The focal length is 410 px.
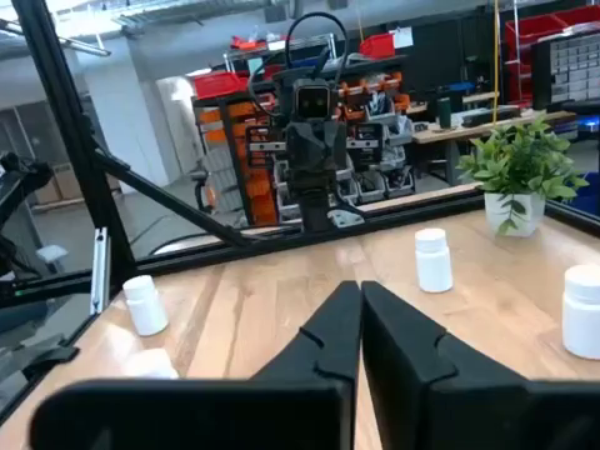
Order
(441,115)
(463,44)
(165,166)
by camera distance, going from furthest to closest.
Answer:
(165,166)
(463,44)
(441,115)

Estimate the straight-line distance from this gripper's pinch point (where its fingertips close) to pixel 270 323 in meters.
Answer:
0.400

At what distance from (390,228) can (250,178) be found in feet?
6.495

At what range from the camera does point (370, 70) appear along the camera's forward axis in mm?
2152

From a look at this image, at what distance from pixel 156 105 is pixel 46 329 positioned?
3404mm

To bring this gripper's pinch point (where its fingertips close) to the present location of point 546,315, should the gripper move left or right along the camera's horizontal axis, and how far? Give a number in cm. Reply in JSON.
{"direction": "right", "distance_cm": 22.9}

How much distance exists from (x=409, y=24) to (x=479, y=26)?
29.00 inches

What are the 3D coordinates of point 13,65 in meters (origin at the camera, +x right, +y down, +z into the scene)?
(-3.331, -1.852, 4.814)

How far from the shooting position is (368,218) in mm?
751

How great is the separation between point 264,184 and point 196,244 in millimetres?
1826

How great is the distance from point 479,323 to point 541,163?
26.6cm

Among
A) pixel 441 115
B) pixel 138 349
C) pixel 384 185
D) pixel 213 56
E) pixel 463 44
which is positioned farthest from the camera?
pixel 213 56

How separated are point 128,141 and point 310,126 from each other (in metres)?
5.205

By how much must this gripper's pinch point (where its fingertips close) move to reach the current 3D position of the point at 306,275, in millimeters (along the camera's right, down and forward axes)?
(-4, 57, 495)

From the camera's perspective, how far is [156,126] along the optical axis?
201.84 inches

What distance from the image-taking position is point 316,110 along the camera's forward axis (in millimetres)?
548

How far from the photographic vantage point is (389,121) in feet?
7.110

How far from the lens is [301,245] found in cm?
72.9

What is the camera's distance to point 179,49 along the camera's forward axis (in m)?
4.816

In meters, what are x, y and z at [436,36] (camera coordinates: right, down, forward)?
(1.453, -1.994, 4.221)

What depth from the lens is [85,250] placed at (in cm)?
389.8

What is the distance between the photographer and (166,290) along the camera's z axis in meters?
0.664

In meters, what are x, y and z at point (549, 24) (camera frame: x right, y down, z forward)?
(2.467, -1.985, 3.875)

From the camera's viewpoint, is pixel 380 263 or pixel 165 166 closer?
pixel 380 263

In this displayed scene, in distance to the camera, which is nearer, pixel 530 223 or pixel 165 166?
pixel 530 223

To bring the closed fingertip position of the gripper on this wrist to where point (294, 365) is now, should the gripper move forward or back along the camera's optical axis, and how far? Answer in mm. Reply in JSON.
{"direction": "back", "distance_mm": 47}
